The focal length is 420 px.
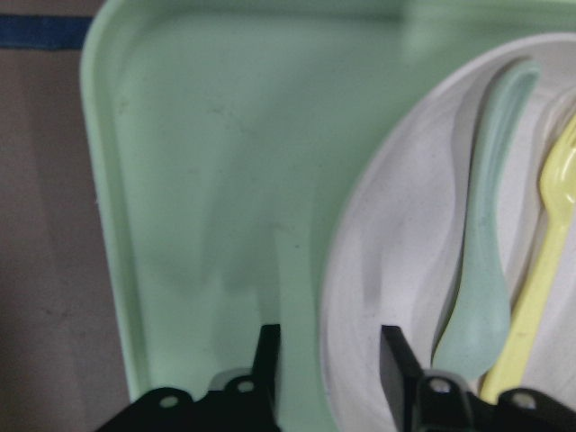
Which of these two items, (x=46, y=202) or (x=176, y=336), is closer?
(x=46, y=202)

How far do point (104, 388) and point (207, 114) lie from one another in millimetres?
106

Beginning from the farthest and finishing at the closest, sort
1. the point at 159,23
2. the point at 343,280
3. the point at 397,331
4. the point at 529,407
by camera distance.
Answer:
the point at 343,280 > the point at 397,331 > the point at 159,23 > the point at 529,407

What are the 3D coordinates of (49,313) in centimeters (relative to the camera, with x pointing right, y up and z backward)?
(-8.3, -3.3, -14.1)

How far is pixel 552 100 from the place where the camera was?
0.182 m

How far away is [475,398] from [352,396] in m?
0.090

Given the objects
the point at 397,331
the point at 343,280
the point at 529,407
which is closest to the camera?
the point at 529,407

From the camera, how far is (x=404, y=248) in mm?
178

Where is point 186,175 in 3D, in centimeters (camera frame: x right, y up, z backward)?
(-3.7, 1.3, -14.2)

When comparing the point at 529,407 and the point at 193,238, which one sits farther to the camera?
the point at 193,238

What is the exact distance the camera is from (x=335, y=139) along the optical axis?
15.6 cm

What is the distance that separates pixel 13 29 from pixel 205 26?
0.053 m

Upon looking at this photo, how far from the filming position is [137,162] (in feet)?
0.442

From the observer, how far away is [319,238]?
0.548 ft

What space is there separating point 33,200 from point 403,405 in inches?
5.10

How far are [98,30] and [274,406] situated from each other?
0.369 feet

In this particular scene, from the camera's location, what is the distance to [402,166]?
6.44 inches

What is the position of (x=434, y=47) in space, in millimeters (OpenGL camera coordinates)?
(52, 63, -159)

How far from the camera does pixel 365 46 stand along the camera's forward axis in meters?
0.149

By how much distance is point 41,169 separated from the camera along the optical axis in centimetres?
12.8

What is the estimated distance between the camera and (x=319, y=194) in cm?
16.1

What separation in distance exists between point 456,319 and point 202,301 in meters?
0.114
